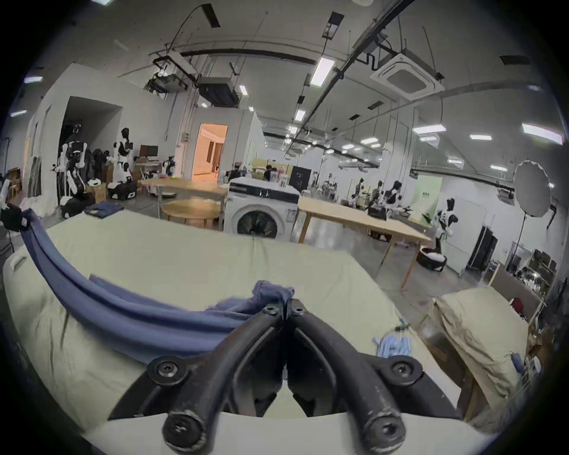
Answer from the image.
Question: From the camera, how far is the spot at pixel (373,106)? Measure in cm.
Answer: The spot at pixel (373,106) sits about 573.8cm away.

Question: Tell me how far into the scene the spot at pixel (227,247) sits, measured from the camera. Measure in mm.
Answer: Depth: 817mm.

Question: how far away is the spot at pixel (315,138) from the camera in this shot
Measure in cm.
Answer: It's 770.1cm away.

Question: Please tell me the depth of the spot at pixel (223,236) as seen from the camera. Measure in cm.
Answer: About 92.4cm from the camera.

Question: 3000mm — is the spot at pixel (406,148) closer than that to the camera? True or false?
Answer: False.

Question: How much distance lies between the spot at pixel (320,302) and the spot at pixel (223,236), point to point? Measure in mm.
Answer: It's about 639mm.

